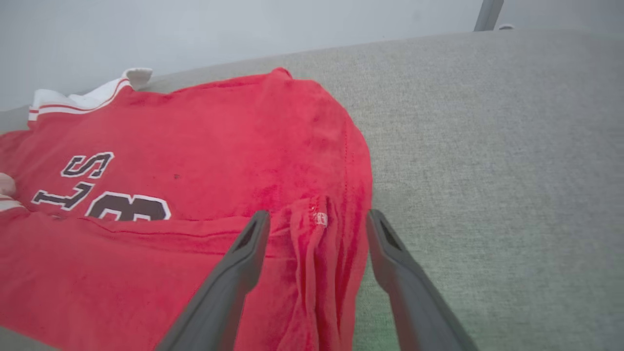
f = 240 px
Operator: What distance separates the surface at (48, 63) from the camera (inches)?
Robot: Maybe 18.9 inches.
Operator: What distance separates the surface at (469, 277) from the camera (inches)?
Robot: Maybe 5.0 inches.
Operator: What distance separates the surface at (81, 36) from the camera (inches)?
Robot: Maybe 17.2 inches.
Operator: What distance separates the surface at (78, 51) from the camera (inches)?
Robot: Maybe 18.2 inches.
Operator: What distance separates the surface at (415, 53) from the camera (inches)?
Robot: Maybe 10.1 inches.
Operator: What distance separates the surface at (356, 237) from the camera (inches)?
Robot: Maybe 5.6 inches.
